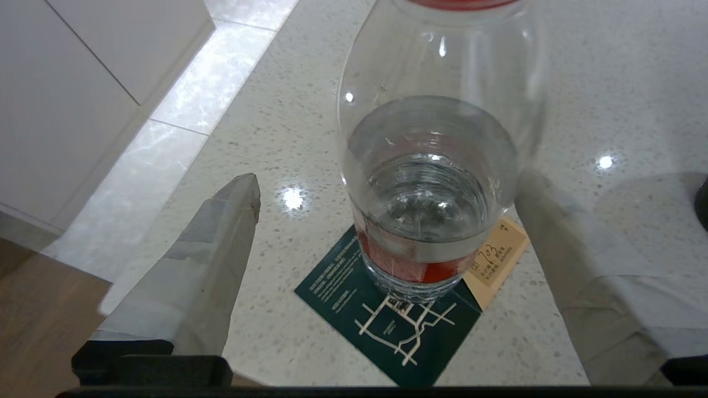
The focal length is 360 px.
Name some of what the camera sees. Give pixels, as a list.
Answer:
- bottle [432, 182]

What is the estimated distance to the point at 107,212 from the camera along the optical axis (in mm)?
1197

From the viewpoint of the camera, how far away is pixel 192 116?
1.310 meters

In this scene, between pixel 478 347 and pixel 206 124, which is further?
pixel 206 124

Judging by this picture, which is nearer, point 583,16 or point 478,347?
point 478,347

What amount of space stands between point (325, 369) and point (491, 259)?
123 millimetres

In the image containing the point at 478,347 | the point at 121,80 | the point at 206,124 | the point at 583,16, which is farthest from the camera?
the point at 206,124

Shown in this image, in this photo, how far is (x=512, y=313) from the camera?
21.7cm

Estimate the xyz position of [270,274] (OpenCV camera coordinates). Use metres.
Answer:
(-0.054, 0.046, 0.235)

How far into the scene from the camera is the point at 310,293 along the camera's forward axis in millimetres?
227

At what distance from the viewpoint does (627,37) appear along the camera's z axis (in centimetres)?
31.4

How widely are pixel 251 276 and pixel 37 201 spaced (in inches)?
47.98

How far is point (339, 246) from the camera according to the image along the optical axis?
0.788ft

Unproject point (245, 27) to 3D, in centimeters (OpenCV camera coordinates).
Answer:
(-43.4, -71.1, 144.4)

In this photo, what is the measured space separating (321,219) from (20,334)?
4.228ft

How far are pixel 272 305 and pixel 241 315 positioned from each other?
0.020m

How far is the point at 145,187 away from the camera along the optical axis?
1216 millimetres

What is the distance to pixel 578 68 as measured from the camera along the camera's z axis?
0.989ft
